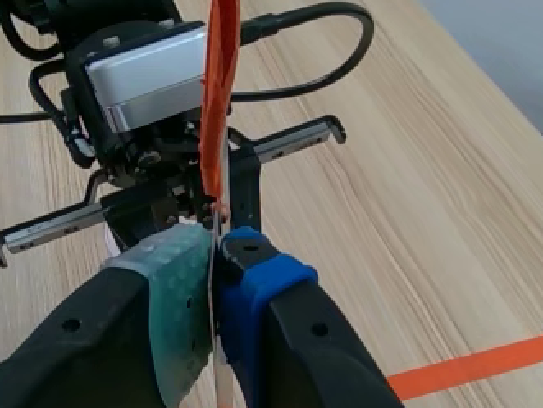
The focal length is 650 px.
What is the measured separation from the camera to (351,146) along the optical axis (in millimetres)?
625

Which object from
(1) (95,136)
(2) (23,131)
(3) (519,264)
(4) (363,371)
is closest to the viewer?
(4) (363,371)

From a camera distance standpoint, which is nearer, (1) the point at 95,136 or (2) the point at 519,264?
(1) the point at 95,136

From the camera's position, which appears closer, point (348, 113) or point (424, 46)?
point (348, 113)

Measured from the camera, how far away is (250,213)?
0.290m

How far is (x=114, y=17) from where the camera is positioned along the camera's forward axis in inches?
12.08

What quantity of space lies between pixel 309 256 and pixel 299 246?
0.043 ft

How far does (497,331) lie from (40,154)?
42.3 centimetres

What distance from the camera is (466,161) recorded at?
62.0 centimetres

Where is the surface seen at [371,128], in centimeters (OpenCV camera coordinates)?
(10.0, -7.5, 64.9)

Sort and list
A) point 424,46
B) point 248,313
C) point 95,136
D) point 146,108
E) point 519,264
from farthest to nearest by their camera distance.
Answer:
point 424,46 → point 519,264 → point 95,136 → point 146,108 → point 248,313

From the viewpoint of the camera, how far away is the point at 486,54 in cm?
113.4

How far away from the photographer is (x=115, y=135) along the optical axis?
10.61 inches

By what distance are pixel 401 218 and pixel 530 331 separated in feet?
0.469

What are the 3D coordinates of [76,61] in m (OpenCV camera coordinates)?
(-0.084, -0.061, 0.279)

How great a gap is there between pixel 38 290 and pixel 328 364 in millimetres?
445

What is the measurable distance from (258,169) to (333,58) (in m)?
0.475

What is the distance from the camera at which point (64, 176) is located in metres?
0.573

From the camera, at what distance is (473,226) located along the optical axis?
557mm

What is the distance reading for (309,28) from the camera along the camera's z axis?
776 millimetres

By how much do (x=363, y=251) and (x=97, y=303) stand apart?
45.0 centimetres

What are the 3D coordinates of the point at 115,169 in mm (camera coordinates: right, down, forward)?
(-68, -15, 281)

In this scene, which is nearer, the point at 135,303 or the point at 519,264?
the point at 135,303
